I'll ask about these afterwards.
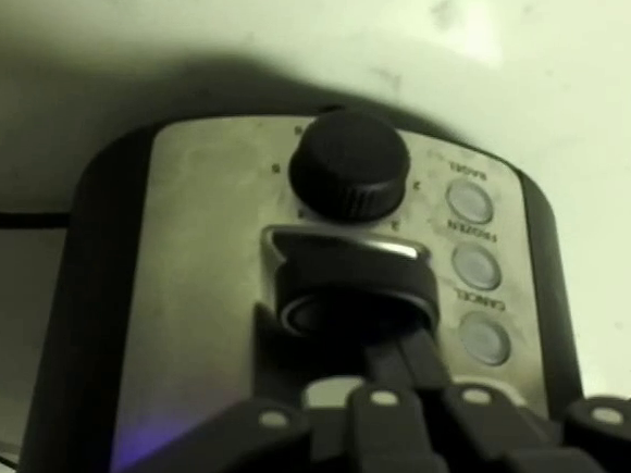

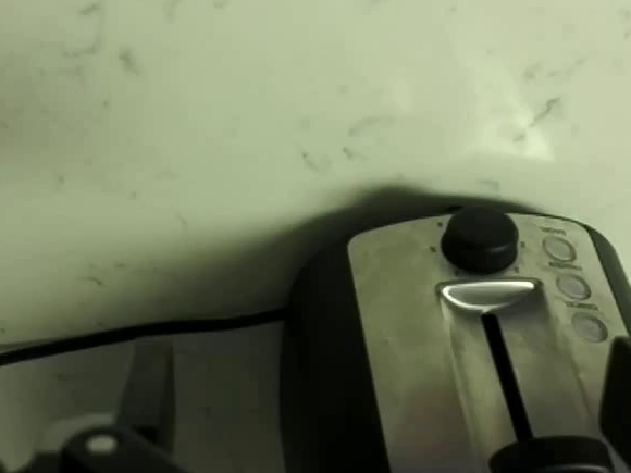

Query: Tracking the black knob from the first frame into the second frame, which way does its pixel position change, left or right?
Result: right
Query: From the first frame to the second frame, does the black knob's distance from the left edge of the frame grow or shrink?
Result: grow
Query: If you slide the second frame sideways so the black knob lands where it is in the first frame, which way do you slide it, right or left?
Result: left
